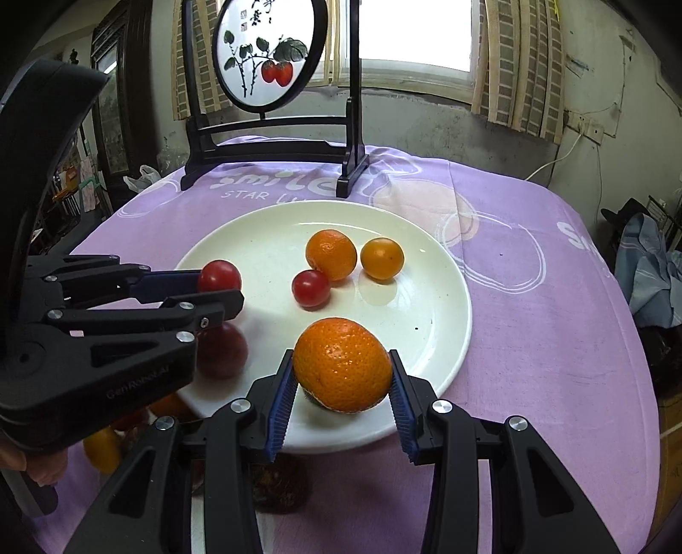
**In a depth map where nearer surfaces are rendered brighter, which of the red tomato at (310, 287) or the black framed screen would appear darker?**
The black framed screen.

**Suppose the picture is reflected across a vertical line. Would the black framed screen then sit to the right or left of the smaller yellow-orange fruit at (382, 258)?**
Right.

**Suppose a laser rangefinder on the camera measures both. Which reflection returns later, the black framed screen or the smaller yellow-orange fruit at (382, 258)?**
The black framed screen.

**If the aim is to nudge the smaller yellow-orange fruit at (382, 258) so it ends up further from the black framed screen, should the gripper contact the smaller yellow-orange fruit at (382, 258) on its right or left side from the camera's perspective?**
Left.

